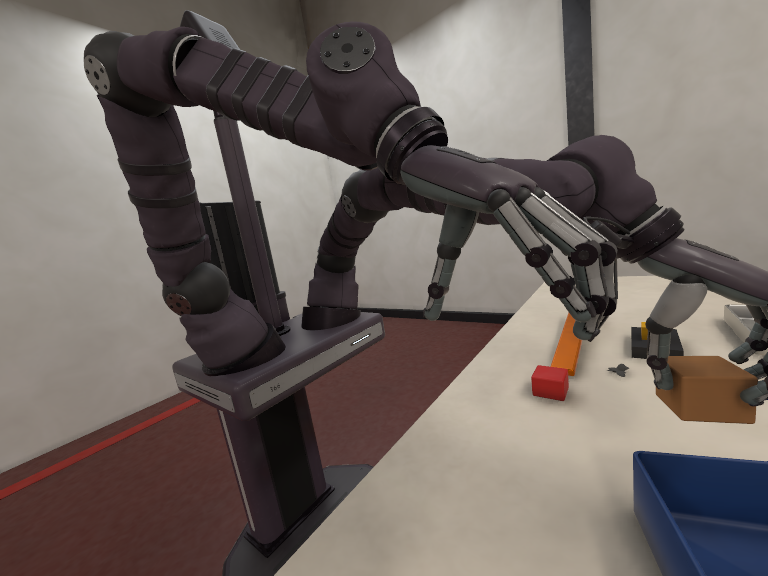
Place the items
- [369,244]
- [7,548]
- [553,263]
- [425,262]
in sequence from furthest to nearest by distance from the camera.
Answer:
1. [369,244]
2. [425,262]
3. [7,548]
4. [553,263]

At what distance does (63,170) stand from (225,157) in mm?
2471

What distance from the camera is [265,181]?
3503 millimetres

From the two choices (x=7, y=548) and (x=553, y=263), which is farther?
(x=7, y=548)

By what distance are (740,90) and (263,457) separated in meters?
3.348

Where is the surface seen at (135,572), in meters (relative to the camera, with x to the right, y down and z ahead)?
(-0.956, 1.095, 1.219)

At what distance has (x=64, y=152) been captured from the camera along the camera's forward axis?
225.8 centimetres

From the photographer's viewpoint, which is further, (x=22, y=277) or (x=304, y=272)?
(x=304, y=272)

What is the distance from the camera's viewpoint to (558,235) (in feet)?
0.677

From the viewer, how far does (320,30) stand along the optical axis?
12.501ft

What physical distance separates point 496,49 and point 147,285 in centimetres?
360.6

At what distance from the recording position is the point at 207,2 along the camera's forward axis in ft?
9.965

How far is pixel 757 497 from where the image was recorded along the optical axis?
345 mm

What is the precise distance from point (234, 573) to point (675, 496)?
3.560ft

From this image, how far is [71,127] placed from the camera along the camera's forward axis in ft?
7.506

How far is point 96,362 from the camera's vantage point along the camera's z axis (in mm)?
2383

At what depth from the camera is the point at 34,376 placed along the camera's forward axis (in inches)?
84.04

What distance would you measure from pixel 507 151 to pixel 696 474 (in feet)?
9.988

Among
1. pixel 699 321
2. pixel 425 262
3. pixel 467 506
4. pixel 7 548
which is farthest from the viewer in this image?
pixel 425 262

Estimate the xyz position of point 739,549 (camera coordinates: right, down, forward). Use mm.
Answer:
(372, 274, 332)

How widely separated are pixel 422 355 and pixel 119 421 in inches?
96.63

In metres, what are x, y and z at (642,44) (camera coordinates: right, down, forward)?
(1.823, -1.717, 2.234)

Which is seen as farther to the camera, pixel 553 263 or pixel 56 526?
pixel 56 526
